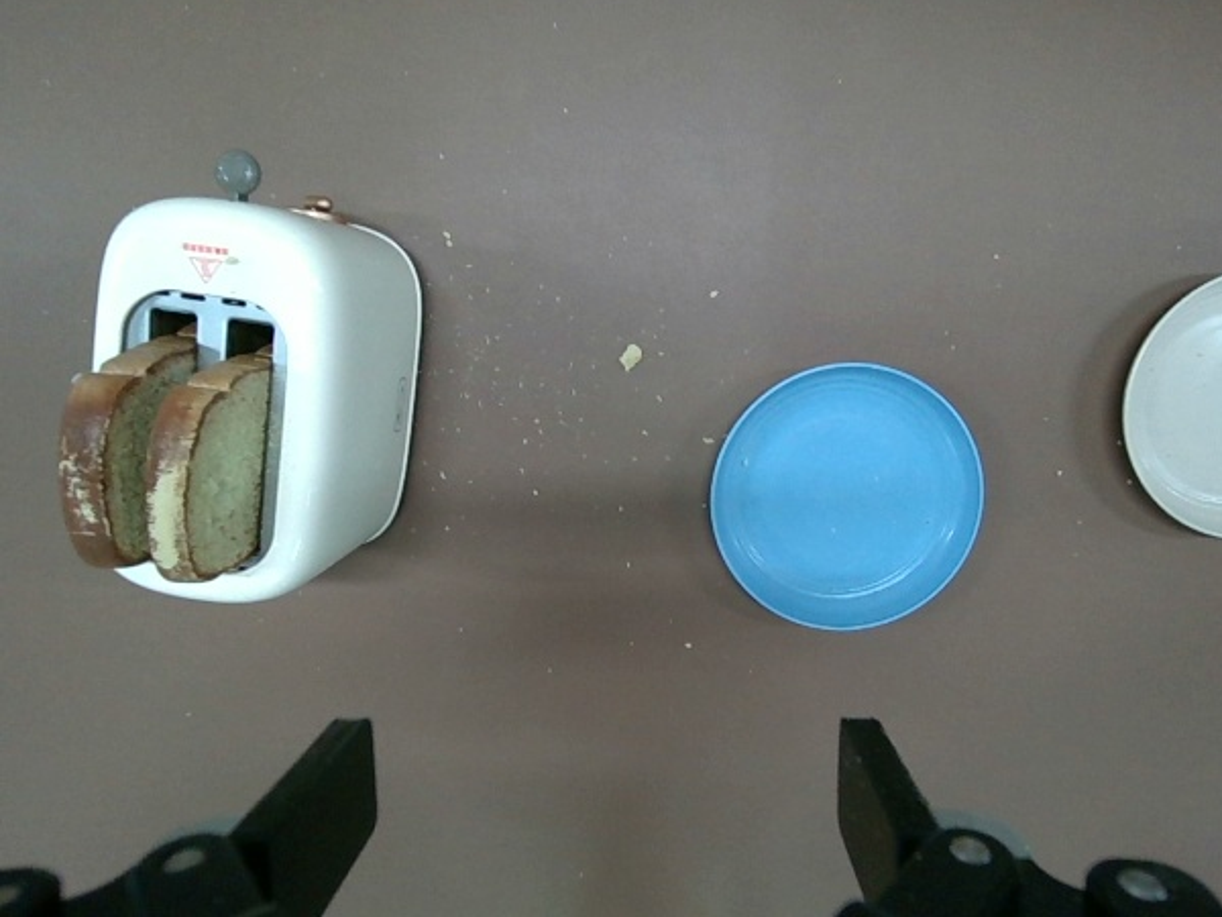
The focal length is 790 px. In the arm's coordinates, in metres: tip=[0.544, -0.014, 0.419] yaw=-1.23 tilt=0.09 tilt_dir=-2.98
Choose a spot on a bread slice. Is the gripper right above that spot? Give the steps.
Bread slice: pixel (110, 408)
Where the gripper would land: (653, 420)
Error right in the image ≈ -0.240 m
Error up in the image ≈ 0.047 m
Image right, in the arm's axes = (cos(yaw), sin(yaw)) = (cos(-1.23), sin(-1.23)) = (0.334, -0.942)
Image up, in the arm's axes = (-sin(yaw), cos(yaw)) = (0.942, 0.334)
Move = error right * image right + error up * image up = -0.240 * (0.334, -0.942) + 0.047 * (0.942, 0.334) = (-0.036, 0.242) m
Goal = tip + move = (0.544, -0.014) + (-0.036, 0.242) = (0.508, 0.228) m
Length of the move = sqrt((-0.036)^2 + 0.242^2) = 0.245 m
Lined up (within 0.02 m)? 0.245 >= 0.02, so no
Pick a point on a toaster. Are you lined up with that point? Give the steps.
Toaster: pixel (306, 284)
Where the gripper would land: (653, 420)
Error right in the image ≈ -0.177 m
Error up in the image ≈ 0.101 m
Image right, in the arm's axes = (cos(yaw), sin(yaw)) = (cos(-1.23), sin(-1.23)) = (0.334, -0.942)
Image up, in the arm's axes = (-sin(yaw), cos(yaw)) = (0.942, 0.334)
Move = error right * image right + error up * image up = -0.177 * (0.334, -0.942) + 0.101 * (0.942, 0.334) = (0.036, 0.200) m
Goal = tip + move = (0.544, -0.014) + (0.036, 0.200) = (0.580, 0.186) m
Length of the move = sqrt(0.036^2 + 0.200^2) = 0.203 m
Lined up (within 0.02 m)? 0.203 >= 0.02, so no
